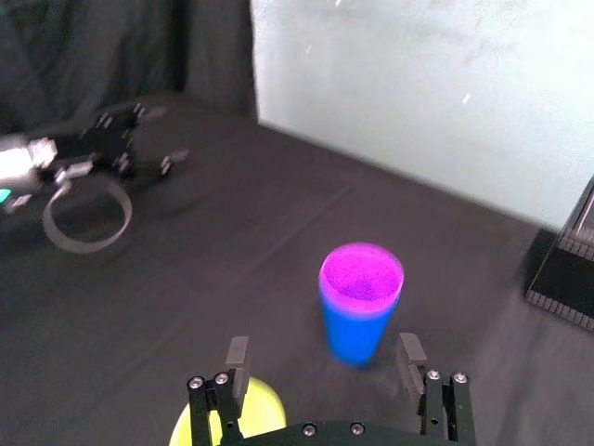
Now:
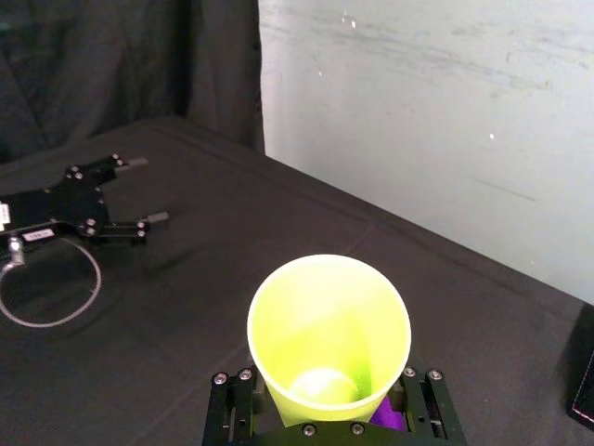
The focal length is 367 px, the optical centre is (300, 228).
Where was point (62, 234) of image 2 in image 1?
[99, 168]
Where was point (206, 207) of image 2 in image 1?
[212, 165]
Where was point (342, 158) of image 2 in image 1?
[331, 129]
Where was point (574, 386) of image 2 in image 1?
[529, 283]
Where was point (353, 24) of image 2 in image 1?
[338, 1]
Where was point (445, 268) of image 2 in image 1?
[425, 204]
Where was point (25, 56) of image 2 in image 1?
[36, 32]
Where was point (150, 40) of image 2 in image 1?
[150, 18]
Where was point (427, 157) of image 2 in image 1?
[410, 122]
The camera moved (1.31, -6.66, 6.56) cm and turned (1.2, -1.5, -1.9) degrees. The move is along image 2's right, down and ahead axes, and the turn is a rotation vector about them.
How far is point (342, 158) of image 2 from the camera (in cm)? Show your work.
Match in image 1: (331, 129)
Lens distortion: small
Without the rotation = (331, 129) rotated by (-1.2, 1.5, 1.9) degrees = (344, 138)
Shift in y = 138 - 158 = -20 px
Pixels from centre = 138 - 228 = -90 px
Depth = (focal length * move down - pixels from centre * move ahead) / shift = (367 * (-6.66) - (-90) * 6.56) / (-20) = (-2444.22 - (-590.4)) / (-20) = -1853.82 / (-20) = 92.7 cm
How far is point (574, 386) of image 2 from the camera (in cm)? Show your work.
Match in image 1: (529, 283)
Lens distortion: small
Without the rotation = (529, 283) rotated by (-1.2, 1.5, 1.9) degrees = (541, 300)
Shift in y = 300 - 386 = -86 px
Pixels from centre = 300 - 228 = 72 px
Depth = (focal length * move down - pixels from centre * move ahead) / shift = (367 * (-6.66) - 72 * 6.56) / (-86) = (-2444.22 - 472.32) / (-86) = -2916.54 / (-86) = 33.9 cm
